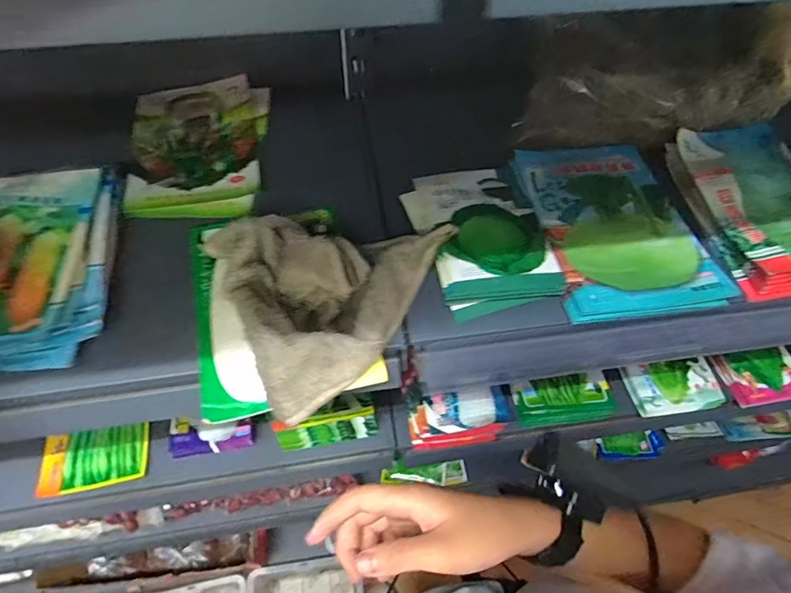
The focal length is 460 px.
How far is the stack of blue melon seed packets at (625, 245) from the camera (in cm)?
40.8
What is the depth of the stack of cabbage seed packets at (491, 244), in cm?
39.7
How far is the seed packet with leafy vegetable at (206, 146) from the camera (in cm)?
46.5
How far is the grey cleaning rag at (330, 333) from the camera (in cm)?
34.5
